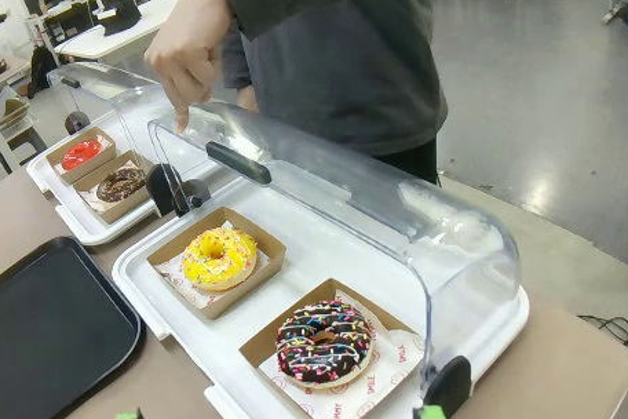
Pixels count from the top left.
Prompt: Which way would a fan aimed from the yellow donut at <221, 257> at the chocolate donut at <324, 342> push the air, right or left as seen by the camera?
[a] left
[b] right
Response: [b]

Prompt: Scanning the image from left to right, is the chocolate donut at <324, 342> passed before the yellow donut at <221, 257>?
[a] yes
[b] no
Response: [b]

